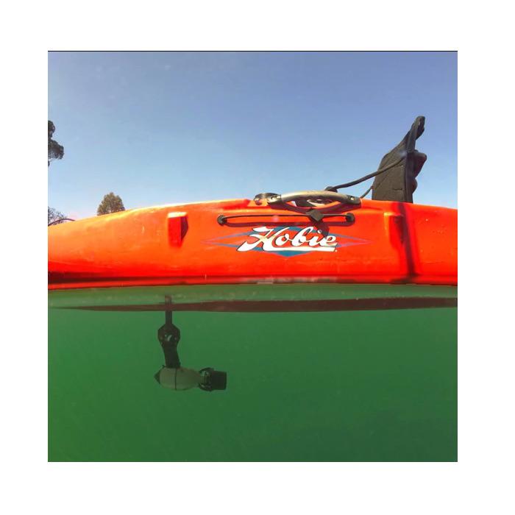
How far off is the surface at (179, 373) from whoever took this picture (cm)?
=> 113.3 cm
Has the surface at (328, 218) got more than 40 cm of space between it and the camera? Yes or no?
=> yes
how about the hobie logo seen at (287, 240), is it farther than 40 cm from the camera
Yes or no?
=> yes
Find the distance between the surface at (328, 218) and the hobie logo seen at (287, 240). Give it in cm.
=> 16.0 cm
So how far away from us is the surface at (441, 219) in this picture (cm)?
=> 93.5 cm
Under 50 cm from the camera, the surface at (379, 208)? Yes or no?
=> no
